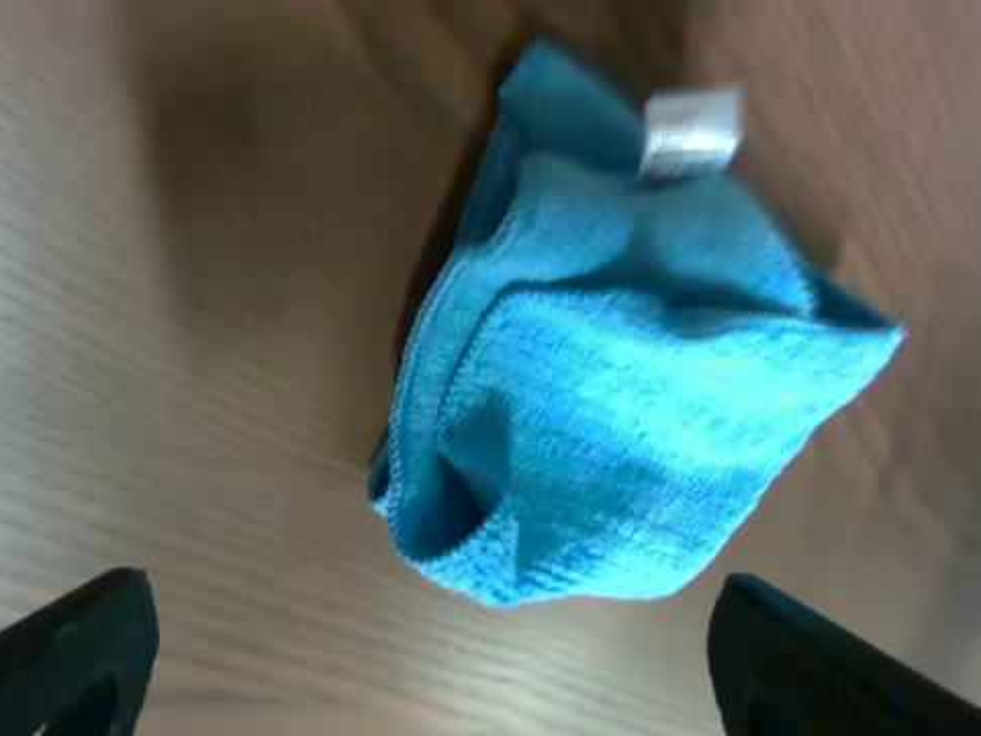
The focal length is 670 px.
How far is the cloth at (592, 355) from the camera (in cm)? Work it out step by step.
Real size ≈ 12.3 cm
Edges: (426, 573), (729, 177)
Size in the image = √((729 − 426)² + (573 − 177)²) = 499 px
Depth = focal length × real size / size in the image = 670 × 12.3 / 499 = 16.5 cm
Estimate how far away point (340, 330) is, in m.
0.183
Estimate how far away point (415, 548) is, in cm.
17.0
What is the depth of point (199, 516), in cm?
18.9
